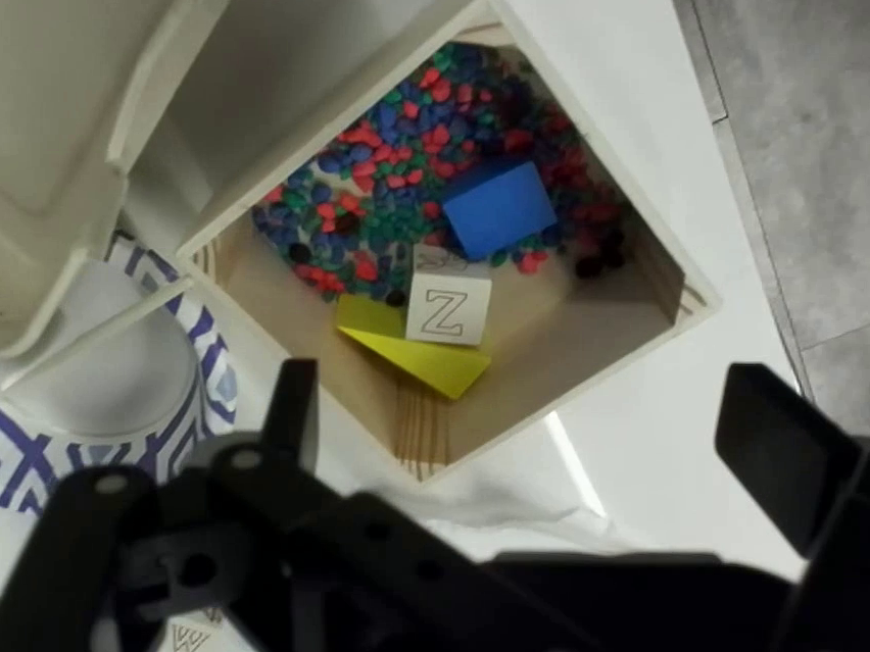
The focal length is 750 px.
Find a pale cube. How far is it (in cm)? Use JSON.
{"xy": [446, 309], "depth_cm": 28.7}
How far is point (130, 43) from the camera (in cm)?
22.8
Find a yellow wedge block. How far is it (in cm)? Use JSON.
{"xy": [422, 352], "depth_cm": 29.9}
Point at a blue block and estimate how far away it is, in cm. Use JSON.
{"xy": [499, 209], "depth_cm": 27.6}
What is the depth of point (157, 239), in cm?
31.4
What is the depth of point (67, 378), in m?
0.342
